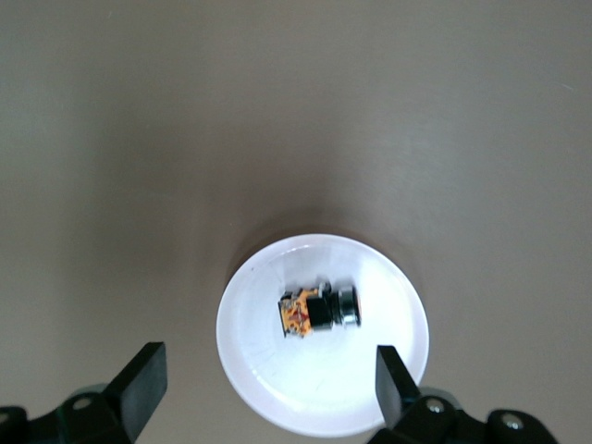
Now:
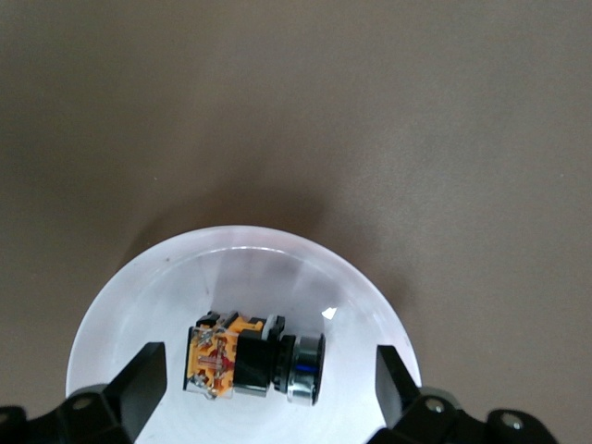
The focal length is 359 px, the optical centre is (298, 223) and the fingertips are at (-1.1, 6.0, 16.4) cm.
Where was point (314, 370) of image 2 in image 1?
[354, 306]
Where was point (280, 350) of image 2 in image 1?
[332, 301]
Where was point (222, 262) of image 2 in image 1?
[284, 261]
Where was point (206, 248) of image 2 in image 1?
[272, 256]
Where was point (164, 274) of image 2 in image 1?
[253, 278]
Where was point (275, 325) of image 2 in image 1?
[325, 288]
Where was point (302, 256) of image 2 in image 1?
[329, 244]
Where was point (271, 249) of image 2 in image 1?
[310, 245]
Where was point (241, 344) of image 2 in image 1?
[308, 303]
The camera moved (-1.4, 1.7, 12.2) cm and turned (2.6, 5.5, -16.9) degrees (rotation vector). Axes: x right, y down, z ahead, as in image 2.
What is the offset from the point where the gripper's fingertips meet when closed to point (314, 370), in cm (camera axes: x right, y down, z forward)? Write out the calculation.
Same point in image 1: (354, 306)
Lens distortion: small
Without the rotation = (354, 306) rotated by (-2.6, -5.5, 16.9) degrees = (291, 330)
Shift in y = 330 - 370 = -40 px
Pixels from centre = 330 - 223 = 107 px
Depth = (focal length * move down - pixels from centre * move ahead) / shift = (359 * 1.7 - 107 * 12.2) / (-40) = (610.3 - 1305.4) / (-40) = -695.1 / (-40) = 17.4 cm
Right of the camera = (x - centre x) * depth / focal length = (314 - 298) * 17.4 / 359 = 0.8 cm
Down from the camera = (y - centre y) * depth / focal length = (370 - 223) * 17.4 / 359 = 7.1 cm
Offset = (right, down, depth) - fingertips = (0.8, 7.1, 17.4) - (-1.1, 6.0, 16.4) = (1.9, 1.1, 1.0) cm
Would closing now pinch that exact spot? maybe
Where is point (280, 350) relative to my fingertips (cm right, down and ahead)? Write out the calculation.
Same point in image 1: (332, 301)
Lens distortion: small
Without the rotation = (332, 301) rotated by (-2.6, -5.5, 16.9) degrees = (271, 319)
Shift in y = 319 - 350 = -31 px
Pixels from centre = 319 - 223 = 96 px
Depth = (focal length * move down - pixels from centre * move ahead) / shift = (359 * 1.7 - 96 * 12.2) / (-31) = (610.3 - 1171.2) / (-31) = -560.9 / (-31) = 18.1 cm
Right of the camera = (x - centre x) * depth / focal length = (280 - 298) * 18.1 / 359 = -0.9 cm
Down from the camera = (y - centre y) * depth / focal length = (350 - 223) * 18.1 / 359 = 6.4 cm
Offset = (right, down, depth) - fingertips = (-0.9, 6.4, 18.1) - (-1.1, 6.0, 16.4) = (0.2, 0.4, 1.7) cm
Would closing now pinch that exact spot? no
